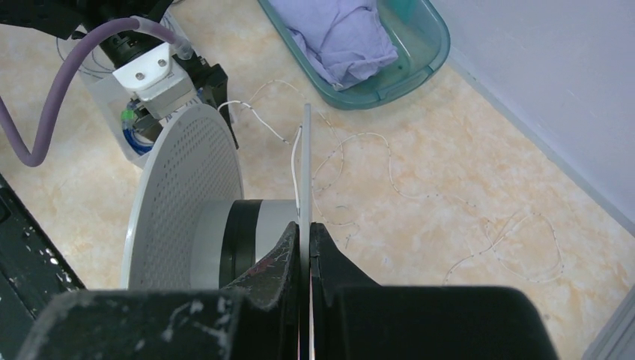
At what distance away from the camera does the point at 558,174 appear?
569mm

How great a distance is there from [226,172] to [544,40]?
0.532 meters

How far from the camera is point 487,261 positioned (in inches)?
20.47

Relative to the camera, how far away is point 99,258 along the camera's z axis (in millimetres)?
478

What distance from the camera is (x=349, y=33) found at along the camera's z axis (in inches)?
20.47

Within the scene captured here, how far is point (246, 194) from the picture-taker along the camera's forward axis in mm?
518

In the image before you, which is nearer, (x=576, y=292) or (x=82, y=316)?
(x=82, y=316)

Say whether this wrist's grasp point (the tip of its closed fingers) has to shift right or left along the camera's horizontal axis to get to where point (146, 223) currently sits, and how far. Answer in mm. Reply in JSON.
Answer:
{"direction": "left", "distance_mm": 63}

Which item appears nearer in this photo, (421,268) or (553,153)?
(421,268)

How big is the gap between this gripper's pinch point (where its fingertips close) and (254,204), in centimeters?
5.5

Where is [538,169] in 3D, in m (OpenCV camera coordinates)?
(0.390, -0.022, 0.568)

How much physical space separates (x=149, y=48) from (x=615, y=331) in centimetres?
75.8

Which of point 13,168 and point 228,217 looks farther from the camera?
point 13,168

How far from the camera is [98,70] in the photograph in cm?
54.6

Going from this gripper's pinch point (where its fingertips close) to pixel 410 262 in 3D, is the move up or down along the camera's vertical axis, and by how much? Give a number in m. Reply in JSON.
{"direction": "down", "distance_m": 0.106}

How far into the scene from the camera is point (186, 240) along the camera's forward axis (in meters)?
0.162

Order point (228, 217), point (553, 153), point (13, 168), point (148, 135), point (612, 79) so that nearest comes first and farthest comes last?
point (228, 217) < point (148, 135) < point (612, 79) < point (13, 168) < point (553, 153)

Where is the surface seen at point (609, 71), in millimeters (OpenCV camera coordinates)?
(411, -155, 450)

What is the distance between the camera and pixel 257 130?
0.548 m

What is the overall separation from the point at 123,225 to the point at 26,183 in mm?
169

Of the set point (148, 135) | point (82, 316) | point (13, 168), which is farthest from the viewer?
point (13, 168)

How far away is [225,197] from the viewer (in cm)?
21.6

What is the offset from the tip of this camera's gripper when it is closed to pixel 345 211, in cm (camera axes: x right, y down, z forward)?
(4.9, 2.7, 37.4)

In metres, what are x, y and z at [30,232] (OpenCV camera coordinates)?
(-0.430, 0.076, 0.478)

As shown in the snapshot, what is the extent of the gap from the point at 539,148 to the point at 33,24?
0.713 metres

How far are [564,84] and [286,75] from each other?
0.455 m

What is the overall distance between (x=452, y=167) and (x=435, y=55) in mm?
187
